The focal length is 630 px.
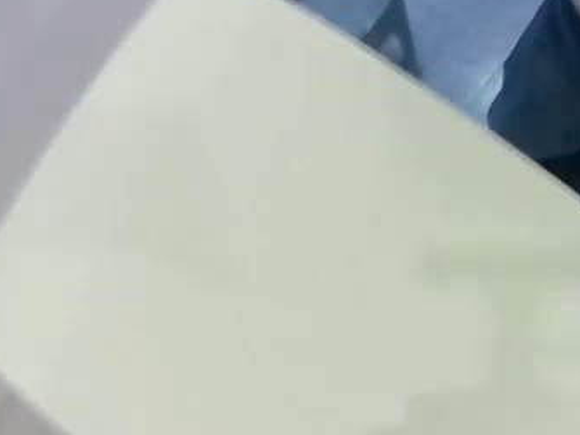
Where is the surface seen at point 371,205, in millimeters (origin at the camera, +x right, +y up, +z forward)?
(31, 5, 242)

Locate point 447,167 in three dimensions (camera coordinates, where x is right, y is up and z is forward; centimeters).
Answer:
(6.0, 2.0, 23.7)

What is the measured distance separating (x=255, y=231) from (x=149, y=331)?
6.1 centimetres

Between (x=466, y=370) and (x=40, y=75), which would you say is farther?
(x=40, y=75)

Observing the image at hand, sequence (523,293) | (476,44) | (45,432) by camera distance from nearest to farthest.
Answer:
1. (523,293)
2. (45,432)
3. (476,44)

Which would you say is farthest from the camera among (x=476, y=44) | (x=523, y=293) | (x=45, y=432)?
(x=476, y=44)

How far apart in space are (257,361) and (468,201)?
0.103 meters

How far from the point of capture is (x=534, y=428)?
218 mm

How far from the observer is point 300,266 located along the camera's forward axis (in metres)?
0.245

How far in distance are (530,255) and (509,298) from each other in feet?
0.061

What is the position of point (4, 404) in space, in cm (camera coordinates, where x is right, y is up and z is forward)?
(-22.9, -13.7, 44.9)

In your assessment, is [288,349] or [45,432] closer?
[288,349]

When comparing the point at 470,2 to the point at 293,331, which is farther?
the point at 470,2

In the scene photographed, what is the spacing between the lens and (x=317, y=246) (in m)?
0.244

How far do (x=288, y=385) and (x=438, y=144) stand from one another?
111 millimetres

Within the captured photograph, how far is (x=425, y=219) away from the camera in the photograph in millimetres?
237

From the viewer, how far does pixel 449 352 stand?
229 mm

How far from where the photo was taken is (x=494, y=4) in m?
1.207

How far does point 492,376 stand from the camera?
22.5cm

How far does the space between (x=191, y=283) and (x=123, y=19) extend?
0.271m

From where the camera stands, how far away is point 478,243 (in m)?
0.231

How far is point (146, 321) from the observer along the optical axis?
25.5 cm

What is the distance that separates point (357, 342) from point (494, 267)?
0.060 m
